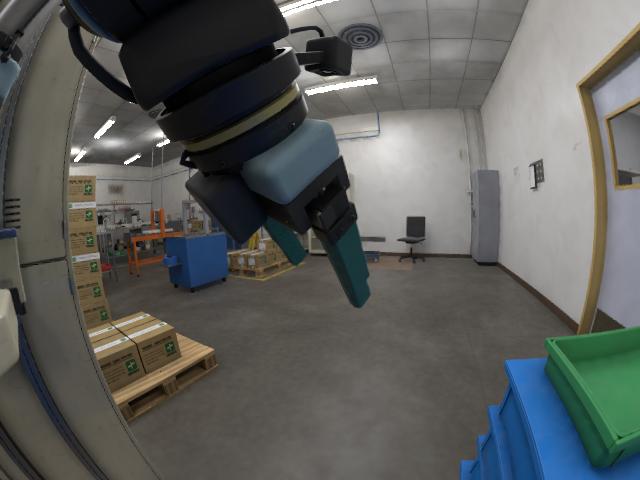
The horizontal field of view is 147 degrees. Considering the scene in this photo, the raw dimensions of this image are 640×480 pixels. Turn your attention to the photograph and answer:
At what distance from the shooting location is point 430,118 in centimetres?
471.7

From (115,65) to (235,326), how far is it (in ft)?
12.927

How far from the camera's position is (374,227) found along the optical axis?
18.134 ft

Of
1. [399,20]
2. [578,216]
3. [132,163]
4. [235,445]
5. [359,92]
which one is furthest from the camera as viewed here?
[132,163]

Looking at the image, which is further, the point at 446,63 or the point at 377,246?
the point at 377,246

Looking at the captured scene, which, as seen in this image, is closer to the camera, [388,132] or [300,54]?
[300,54]

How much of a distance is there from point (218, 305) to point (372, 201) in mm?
4024

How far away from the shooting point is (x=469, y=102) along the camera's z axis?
4.027 metres

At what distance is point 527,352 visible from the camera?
1.251 metres

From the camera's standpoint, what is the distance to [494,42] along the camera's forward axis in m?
2.000

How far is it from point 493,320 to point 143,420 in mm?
2747

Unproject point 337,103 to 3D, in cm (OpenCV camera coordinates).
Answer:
(36.9, -288.0, 473.5)

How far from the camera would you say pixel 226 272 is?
11.840 feet

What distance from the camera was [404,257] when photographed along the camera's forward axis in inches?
187.73

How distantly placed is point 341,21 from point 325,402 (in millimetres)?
3617

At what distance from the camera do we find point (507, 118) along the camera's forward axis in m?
2.817

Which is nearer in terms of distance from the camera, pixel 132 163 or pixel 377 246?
pixel 377 246

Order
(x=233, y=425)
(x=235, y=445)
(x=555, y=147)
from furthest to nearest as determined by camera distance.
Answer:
(x=555, y=147)
(x=233, y=425)
(x=235, y=445)

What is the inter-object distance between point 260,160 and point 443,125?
584.5cm

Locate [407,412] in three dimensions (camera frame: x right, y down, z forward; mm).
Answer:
(445, 877, 1008)

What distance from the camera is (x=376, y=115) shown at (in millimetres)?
5182

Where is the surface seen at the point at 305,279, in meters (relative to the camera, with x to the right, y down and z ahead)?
(-0.219, 0.597, 3.743)

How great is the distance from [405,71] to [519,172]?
7.804 feet
